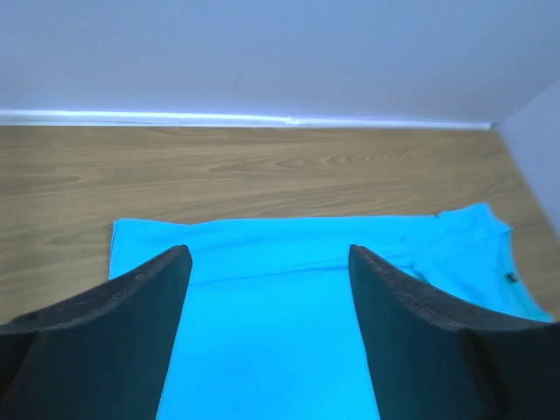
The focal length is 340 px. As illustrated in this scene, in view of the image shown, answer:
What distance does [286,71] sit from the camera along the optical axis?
451 mm

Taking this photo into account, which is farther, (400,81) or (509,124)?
(509,124)

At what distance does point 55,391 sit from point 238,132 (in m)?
0.450

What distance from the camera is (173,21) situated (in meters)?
0.342

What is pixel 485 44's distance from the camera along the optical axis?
51.2 centimetres

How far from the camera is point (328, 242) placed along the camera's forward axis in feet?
1.523

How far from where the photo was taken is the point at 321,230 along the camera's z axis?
0.467 meters

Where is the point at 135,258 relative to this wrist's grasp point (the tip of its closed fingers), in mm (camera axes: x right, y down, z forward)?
(-151, 30, 214)

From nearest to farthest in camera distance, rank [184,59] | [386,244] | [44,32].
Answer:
1. [44,32]
2. [184,59]
3. [386,244]

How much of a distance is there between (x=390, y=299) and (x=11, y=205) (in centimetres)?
39.2

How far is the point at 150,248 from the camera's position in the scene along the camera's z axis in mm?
374

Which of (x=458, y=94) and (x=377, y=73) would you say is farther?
(x=458, y=94)

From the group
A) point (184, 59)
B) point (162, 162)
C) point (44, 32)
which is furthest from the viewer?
point (162, 162)

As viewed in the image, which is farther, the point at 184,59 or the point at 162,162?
the point at 162,162

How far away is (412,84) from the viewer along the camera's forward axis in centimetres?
55.9

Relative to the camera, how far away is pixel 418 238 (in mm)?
526

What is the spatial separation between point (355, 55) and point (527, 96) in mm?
489

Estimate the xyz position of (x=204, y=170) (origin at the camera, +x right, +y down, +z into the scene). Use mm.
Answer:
(-102, -58, 446)

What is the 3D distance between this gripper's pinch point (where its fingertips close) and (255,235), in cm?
27.8

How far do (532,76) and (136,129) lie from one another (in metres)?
0.708

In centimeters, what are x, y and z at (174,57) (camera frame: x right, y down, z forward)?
(-12.2, -17.8, 38.3)

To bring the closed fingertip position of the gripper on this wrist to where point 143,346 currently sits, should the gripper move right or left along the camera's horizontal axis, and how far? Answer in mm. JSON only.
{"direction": "left", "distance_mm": 37}

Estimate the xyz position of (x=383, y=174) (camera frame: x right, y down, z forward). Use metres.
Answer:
(0.170, -0.068, 0.575)

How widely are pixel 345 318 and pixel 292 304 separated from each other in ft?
0.234

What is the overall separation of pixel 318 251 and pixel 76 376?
38.6 centimetres

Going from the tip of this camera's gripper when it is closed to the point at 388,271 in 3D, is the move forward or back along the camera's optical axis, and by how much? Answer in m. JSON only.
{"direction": "back", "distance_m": 0.033}

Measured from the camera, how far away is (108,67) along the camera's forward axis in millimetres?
372
